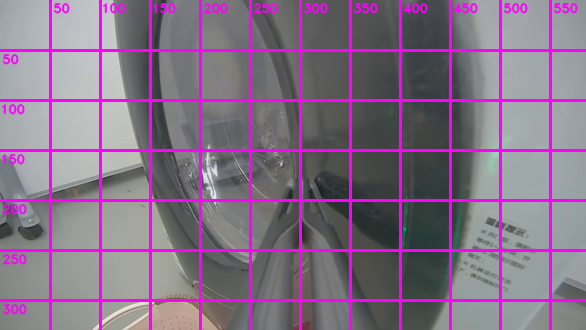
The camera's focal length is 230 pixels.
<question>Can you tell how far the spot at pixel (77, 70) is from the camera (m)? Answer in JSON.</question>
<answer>{"estimate_m": 0.874}</answer>
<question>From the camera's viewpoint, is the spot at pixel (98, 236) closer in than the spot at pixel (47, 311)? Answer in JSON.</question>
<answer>{"estimate": false}</answer>
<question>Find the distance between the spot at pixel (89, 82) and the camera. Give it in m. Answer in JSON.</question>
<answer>{"estimate_m": 0.915}</answer>
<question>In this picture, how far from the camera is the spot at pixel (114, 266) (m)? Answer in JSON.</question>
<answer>{"estimate_m": 0.671}</answer>
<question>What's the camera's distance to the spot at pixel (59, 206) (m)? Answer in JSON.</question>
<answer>{"estimate_m": 0.934}</answer>
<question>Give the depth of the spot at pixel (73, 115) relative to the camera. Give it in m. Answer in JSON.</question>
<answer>{"estimate_m": 0.911}</answer>
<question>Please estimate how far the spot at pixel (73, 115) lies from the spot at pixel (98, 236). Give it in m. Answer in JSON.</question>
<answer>{"estimate_m": 0.520}</answer>
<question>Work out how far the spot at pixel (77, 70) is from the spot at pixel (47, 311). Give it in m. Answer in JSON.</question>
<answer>{"estimate_m": 0.860}</answer>
